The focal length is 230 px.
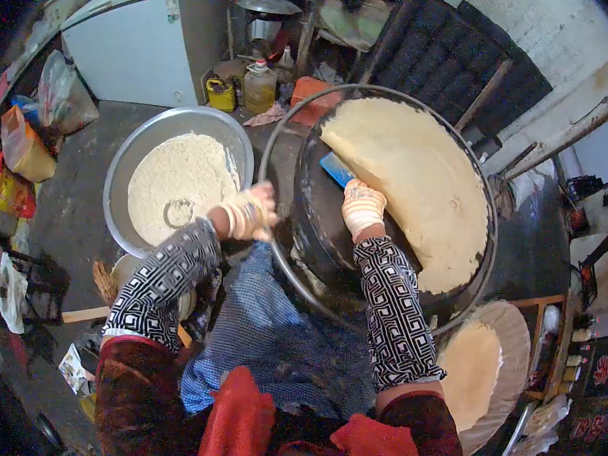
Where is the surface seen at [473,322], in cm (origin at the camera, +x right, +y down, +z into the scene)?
(62.9, 35.8, 65.3)

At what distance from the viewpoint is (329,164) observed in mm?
489

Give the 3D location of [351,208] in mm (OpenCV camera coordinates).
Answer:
(88, -37, 423)

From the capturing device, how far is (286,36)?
3.067 ft

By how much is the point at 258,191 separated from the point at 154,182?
0.53 m

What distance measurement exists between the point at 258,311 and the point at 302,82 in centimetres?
115.5

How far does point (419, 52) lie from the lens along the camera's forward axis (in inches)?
31.82

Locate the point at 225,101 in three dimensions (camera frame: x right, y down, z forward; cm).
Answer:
(-42.5, -66.8, 106.0)

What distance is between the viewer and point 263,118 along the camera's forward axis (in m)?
1.14

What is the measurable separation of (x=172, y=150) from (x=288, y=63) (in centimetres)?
74.0

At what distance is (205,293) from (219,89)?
98.0 cm

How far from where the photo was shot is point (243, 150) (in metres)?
0.69

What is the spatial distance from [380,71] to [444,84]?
1.125 ft

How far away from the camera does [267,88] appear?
1.07 m

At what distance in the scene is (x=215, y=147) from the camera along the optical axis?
2.637 ft

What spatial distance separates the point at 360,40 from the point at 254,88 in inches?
23.72

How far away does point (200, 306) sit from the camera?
2.467 feet

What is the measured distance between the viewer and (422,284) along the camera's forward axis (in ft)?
1.48
